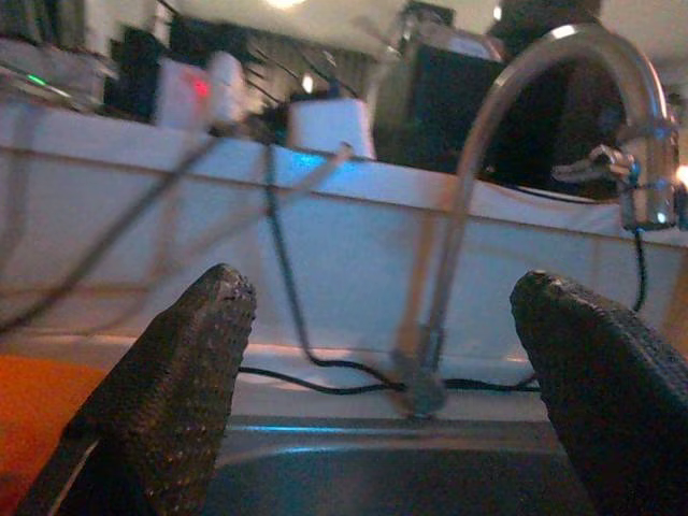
Input: Which has the larger distance to the camera, the spot at pixel (215, 305) or the spot at pixel (587, 240)?
1. the spot at pixel (587, 240) 2. the spot at pixel (215, 305)
Output: 1. the spot at pixel (587, 240)
Input: Give me the range from the camera to the spot at pixel (225, 324).
1. 8.5cm 2. 17.5cm
Output: 1. 8.5cm
Input: Find the distance between the spot at pixel (343, 377) and the camera.
1. 96.8cm 2. 65.6cm 3. 30.1cm 4. 44.4cm
Output: 4. 44.4cm
Input: Judge whether the spot at pixel (409, 130) lies more than 20cm away from the camera.
1. Yes 2. No
Output: 1. Yes
Input: If I'm looking through this camera, how far away is the spot at pixel (242, 100)?
1. 19.7cm 2. 10.3cm 3. 37.7cm 4. 72.0cm
Output: 3. 37.7cm
Input: Depth estimate for the spot at pixel (194, 307), please.
1. 7.9cm 2. 68.5cm 3. 16.2cm 4. 33.3cm
Output: 1. 7.9cm
